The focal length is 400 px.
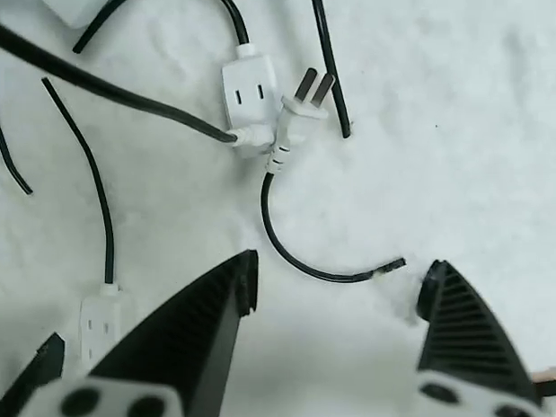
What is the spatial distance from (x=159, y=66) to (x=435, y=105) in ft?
0.492

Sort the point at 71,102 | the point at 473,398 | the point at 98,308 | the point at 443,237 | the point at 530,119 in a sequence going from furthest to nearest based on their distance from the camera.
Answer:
the point at 98,308 > the point at 71,102 > the point at 443,237 > the point at 530,119 > the point at 473,398

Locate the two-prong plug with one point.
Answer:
[297, 111]

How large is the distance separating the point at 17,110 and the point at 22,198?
5.6 centimetres

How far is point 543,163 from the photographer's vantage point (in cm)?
20.0

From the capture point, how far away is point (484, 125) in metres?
0.202

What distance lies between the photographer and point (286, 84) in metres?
0.217

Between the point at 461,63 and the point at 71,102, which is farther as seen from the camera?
the point at 71,102

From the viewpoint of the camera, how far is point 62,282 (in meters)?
0.280

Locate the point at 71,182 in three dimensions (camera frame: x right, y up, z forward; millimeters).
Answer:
(-130, 16, 259)

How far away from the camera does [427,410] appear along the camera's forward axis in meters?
0.069

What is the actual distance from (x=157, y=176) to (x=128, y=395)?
18.6 cm

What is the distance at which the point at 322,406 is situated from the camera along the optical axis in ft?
0.864

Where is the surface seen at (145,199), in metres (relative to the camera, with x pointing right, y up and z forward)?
(-0.082, 0.006, 0.251)

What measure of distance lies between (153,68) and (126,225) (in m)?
0.097

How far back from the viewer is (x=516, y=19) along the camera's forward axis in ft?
0.615

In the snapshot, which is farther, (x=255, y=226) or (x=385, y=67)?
(x=255, y=226)

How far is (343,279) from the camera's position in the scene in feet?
0.768
